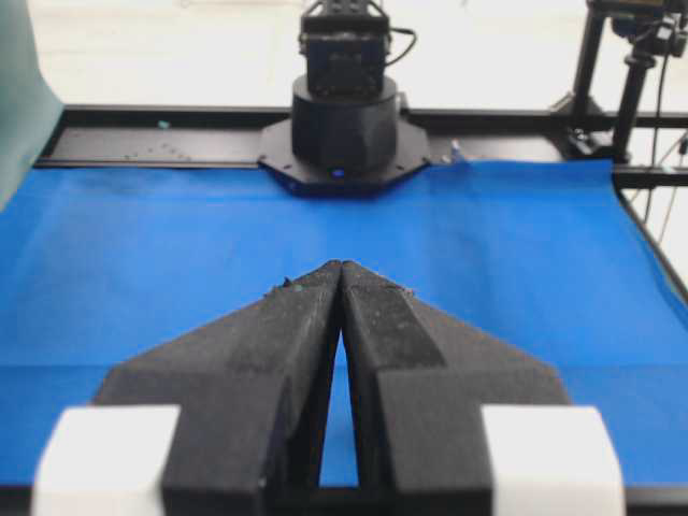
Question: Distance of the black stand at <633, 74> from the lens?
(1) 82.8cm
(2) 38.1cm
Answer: 1

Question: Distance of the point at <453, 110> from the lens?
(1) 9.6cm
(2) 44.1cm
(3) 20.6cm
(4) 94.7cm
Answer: 4

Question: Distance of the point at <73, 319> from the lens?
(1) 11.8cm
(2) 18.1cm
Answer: 1

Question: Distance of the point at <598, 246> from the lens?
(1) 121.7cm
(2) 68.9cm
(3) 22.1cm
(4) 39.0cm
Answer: 2

